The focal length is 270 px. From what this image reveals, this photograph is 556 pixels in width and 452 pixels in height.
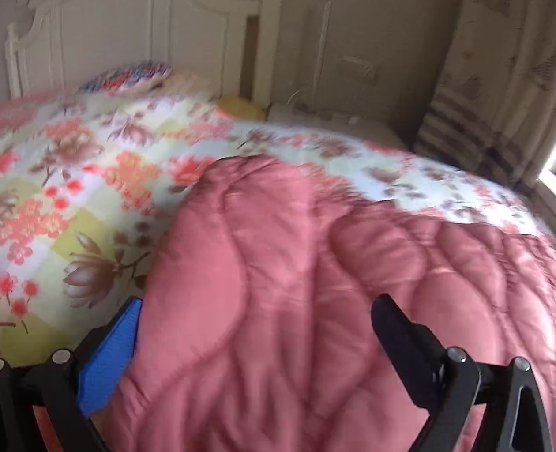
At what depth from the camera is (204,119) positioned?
431 mm

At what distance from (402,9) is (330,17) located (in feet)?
1.052

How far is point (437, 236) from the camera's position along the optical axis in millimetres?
202

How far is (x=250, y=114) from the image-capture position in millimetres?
940

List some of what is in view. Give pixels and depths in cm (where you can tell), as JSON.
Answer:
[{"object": "white headboard", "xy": [128, 20], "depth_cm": 78.4}, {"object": "curtain", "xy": [494, 78]}, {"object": "pink quilted comforter", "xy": [327, 307]}, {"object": "floral sheet", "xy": [40, 197], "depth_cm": 19.4}]

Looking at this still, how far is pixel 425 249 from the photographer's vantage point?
0.192 m

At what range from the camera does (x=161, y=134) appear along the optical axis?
0.350m

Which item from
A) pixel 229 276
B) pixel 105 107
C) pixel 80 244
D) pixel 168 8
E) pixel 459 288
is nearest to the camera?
pixel 229 276

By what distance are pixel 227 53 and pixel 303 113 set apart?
396 mm

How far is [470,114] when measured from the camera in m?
0.714

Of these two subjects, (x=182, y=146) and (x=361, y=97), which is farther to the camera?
(x=361, y=97)

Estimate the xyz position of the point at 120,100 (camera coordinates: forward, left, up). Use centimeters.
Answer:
(35.8, 25.5, 20.6)

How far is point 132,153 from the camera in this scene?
0.297 metres

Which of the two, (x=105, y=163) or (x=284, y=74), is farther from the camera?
(x=284, y=74)

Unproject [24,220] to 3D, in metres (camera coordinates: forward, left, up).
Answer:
(0.171, 0.234, 0.004)

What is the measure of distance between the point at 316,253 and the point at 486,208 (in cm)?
41.2

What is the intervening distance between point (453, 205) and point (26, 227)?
21.47 inches

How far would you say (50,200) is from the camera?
19.8 cm
